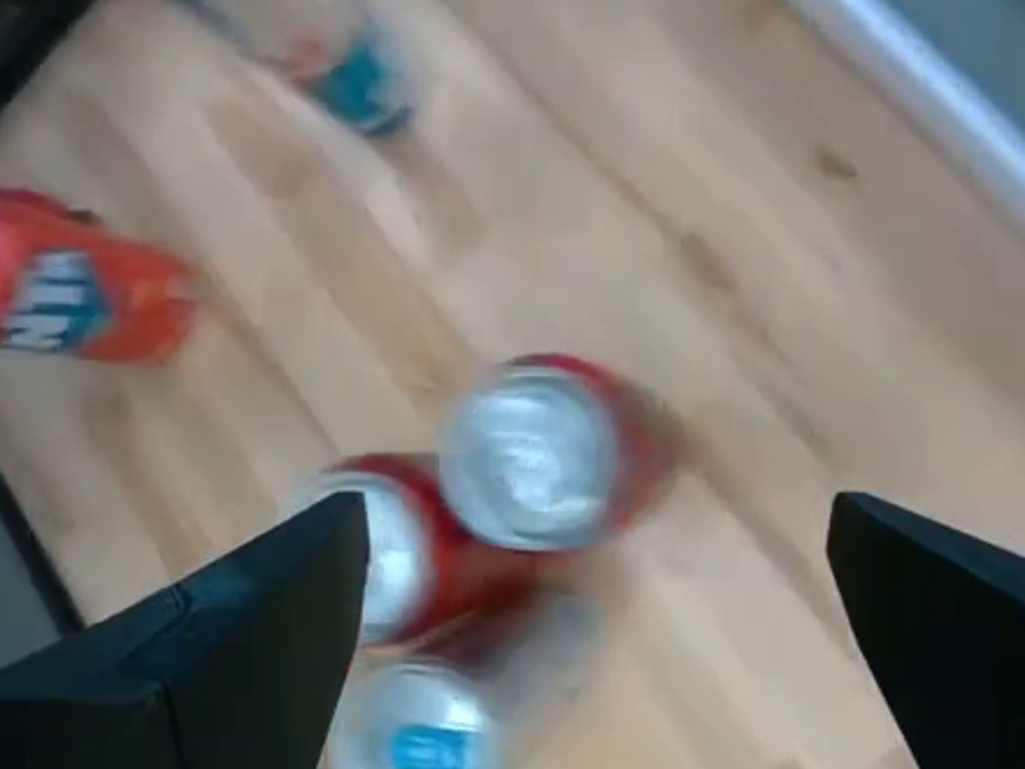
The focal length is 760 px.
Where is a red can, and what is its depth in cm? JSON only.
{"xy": [558, 442], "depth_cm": 22.2}
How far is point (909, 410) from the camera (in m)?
0.305
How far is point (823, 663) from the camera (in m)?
0.310
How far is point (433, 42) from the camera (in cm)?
37.6
